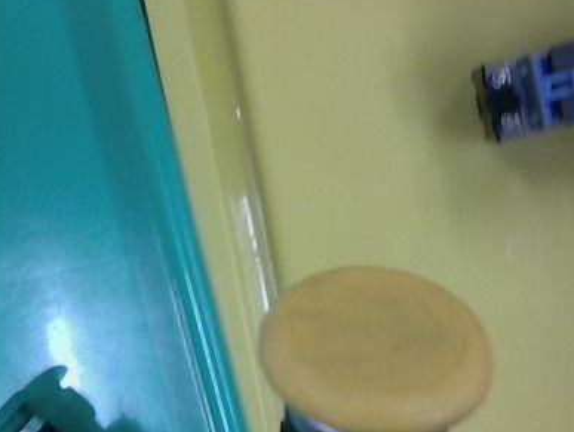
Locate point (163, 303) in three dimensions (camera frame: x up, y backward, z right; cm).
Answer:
(-3.7, -29.1, -5.2)

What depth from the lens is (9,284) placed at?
0.293 metres

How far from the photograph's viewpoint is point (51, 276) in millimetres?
292

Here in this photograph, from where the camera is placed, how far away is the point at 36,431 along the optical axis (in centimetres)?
27.1

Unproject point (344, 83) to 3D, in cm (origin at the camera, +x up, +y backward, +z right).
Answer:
(5.4, -28.2, 2.4)

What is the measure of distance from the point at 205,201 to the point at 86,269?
0.222 feet

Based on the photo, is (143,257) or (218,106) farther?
(143,257)

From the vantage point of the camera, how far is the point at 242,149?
0.928ft

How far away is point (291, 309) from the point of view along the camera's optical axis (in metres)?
0.136

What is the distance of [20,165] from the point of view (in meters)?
0.287

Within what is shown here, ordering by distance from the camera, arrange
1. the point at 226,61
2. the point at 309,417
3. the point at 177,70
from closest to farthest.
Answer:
the point at 309,417 < the point at 177,70 < the point at 226,61

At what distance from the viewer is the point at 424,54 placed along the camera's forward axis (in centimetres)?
28.0

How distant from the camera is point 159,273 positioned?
0.949ft

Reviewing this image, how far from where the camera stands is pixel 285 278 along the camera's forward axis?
0.955 ft

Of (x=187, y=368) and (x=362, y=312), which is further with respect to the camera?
(x=187, y=368)

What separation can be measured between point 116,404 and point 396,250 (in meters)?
0.138

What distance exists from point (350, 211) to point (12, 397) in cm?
16.5

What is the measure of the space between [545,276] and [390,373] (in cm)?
18.8

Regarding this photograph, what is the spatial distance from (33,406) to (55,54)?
5.90 inches

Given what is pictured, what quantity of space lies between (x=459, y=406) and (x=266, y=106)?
185mm

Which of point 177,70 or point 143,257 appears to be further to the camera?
point 143,257

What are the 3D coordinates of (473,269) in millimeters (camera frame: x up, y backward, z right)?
(-23, -288, 79)

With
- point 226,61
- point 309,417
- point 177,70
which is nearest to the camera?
point 309,417
